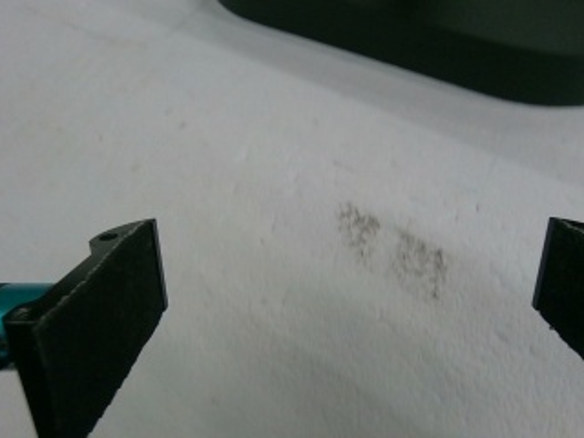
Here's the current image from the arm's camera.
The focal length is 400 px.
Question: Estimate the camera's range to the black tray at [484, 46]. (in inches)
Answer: around 6.8 inches

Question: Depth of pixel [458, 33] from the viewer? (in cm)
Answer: around 17.6 centimetres

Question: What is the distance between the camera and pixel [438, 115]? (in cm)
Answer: around 19.0 centimetres

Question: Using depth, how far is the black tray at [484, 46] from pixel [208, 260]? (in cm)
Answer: around 15.4 centimetres

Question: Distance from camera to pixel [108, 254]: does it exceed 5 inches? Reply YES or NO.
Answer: NO

